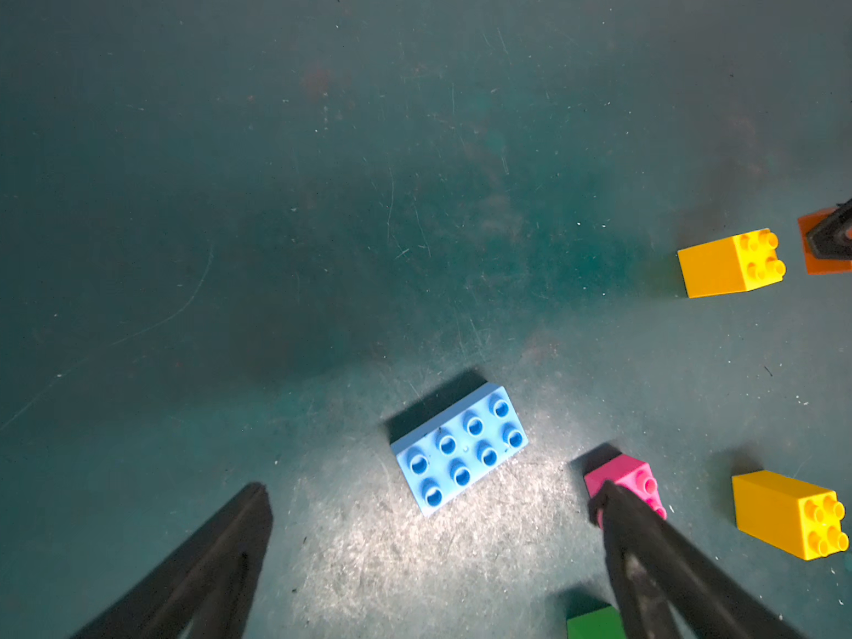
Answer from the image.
**Question:** Working leftmost-first in the camera view, which should be grasped before the other, the pink brick at (624, 470) or the long blue plastic brick at (463, 443)?
1: the long blue plastic brick 2: the pink brick
**Answer:** 1

**Question:** Starting at the yellow brick at (730, 265) in the picture, which horizontal direction leads toward the long blue plastic brick at (463, 443), right or left?
1: right 2: left
**Answer:** 2

**Question:** Suppose you stand behind the camera facing the same way. Which shoulder, left or right, is the yellow brick at (730, 265) closer to?
1: right 2: left
**Answer:** 1

